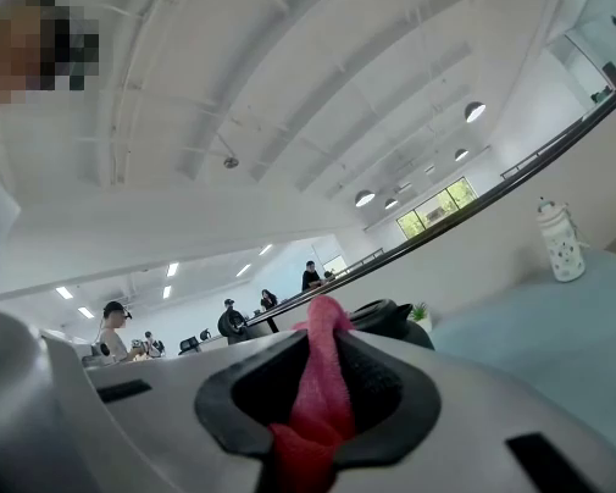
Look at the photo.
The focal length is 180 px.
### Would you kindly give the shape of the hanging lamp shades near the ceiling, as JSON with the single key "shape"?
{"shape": "dome"}

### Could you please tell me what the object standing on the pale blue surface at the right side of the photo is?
It is a white bottle with a patterned body.

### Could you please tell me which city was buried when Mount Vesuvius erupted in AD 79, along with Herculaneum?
Pompeii was buried along with Herculaneum in that eruption.

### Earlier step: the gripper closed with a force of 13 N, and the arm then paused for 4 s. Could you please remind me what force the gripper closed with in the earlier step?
The gripper closed with a force of 13 N.

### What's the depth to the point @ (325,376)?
roughly 0.08 meters

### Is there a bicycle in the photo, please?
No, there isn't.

